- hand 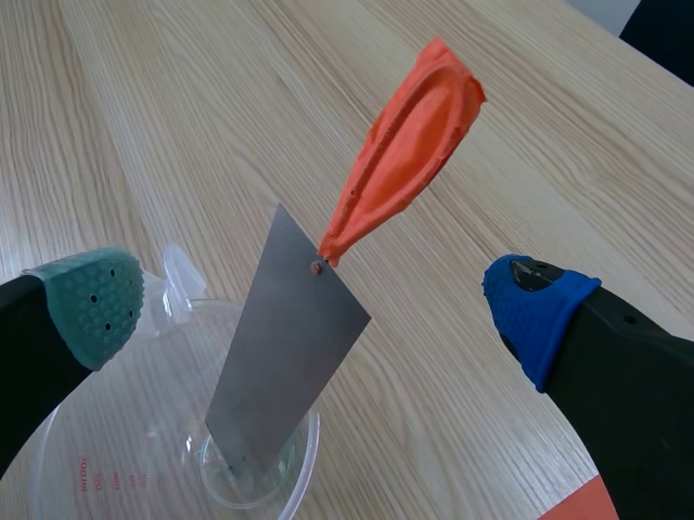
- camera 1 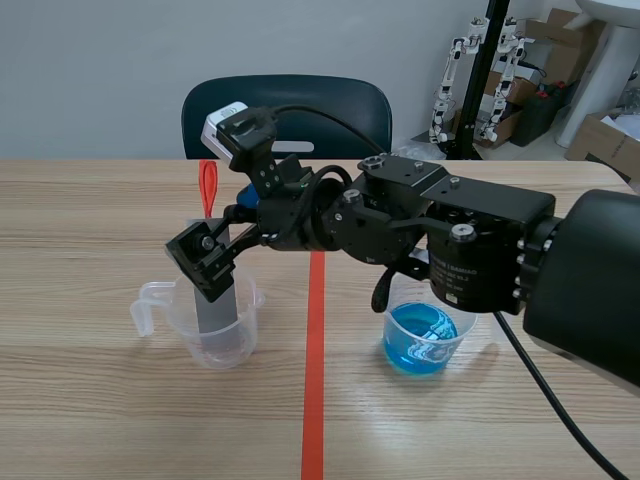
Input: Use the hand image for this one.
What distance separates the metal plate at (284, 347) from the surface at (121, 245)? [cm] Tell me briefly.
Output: The distance separating the metal plate at (284, 347) and the surface at (121, 245) is roughly 19.6 cm.
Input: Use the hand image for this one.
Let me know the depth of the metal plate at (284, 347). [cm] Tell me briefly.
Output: The metal plate at (284, 347) lies at roughly 13.8 cm from the camera.
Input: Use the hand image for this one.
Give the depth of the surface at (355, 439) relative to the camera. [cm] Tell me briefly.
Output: The distance from the camera to the surface at (355, 439) is 21.6 cm.
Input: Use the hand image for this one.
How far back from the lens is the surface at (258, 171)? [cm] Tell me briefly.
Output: From where the picture was taken, the surface at (258, 171) is about 30.4 cm away.
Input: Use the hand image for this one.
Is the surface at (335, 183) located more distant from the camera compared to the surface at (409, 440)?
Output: Yes.
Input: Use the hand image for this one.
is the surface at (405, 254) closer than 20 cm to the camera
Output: No.
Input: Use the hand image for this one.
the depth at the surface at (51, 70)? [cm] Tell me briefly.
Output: The surface at (51, 70) appears at a camera distance of 37.4 cm.
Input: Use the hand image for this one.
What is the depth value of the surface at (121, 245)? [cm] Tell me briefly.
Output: The depth of the surface at (121, 245) is 28.0 cm.
